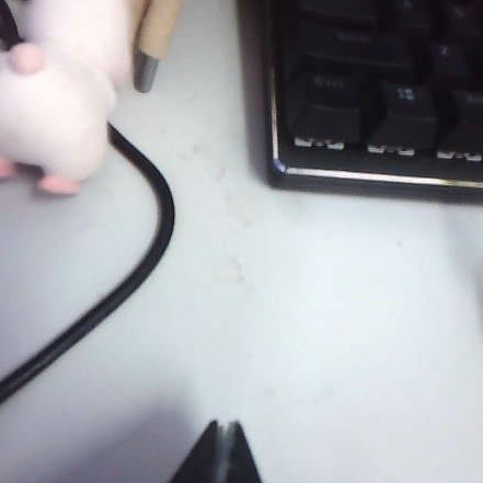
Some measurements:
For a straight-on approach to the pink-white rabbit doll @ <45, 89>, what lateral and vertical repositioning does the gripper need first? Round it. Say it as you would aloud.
left two inches and up two inches
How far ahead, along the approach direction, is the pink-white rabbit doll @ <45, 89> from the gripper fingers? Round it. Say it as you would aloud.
two inches
